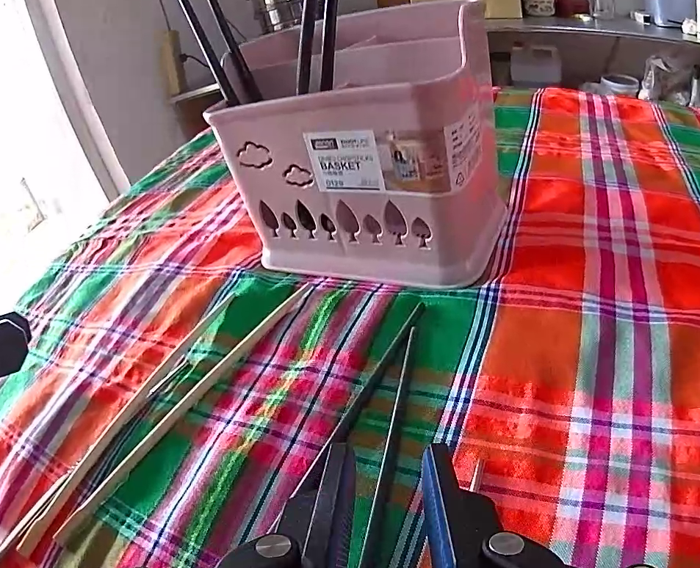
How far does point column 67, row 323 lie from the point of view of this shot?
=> Roughly 32 centimeters
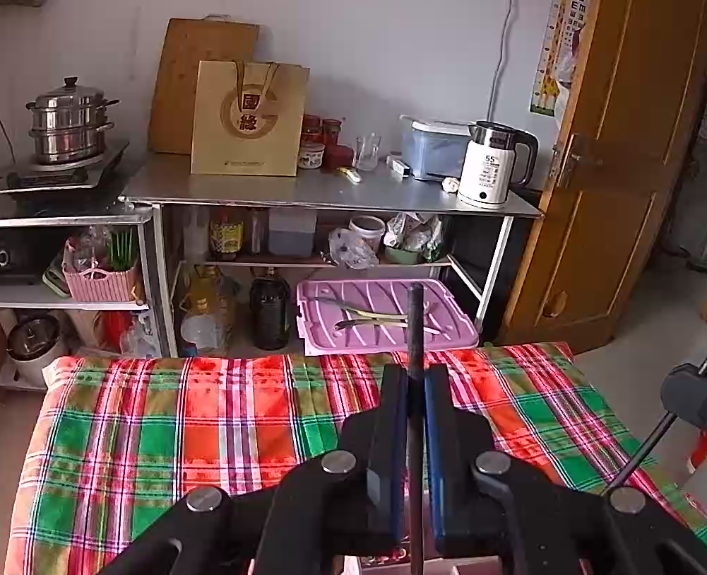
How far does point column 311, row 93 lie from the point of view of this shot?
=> Roughly 137 centimeters
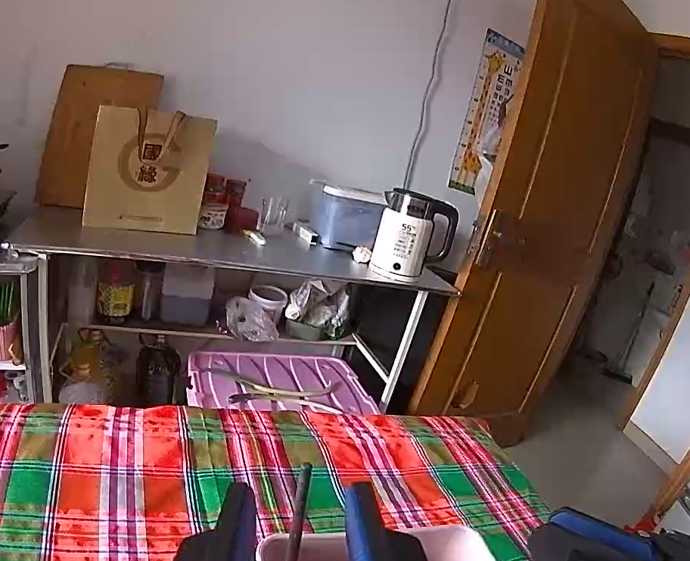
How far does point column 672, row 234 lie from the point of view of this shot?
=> Roughly 316 centimeters
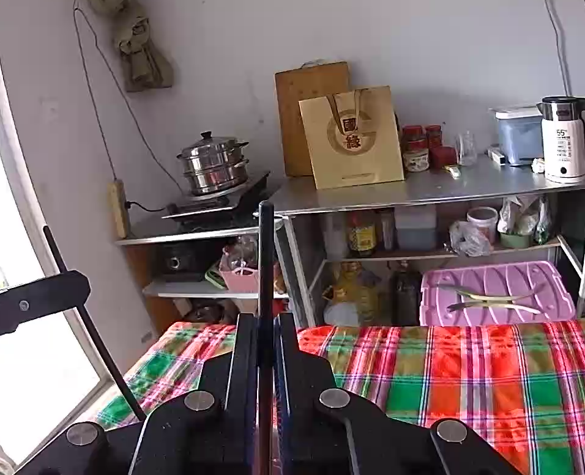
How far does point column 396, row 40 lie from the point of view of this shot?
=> Roughly 128 centimeters
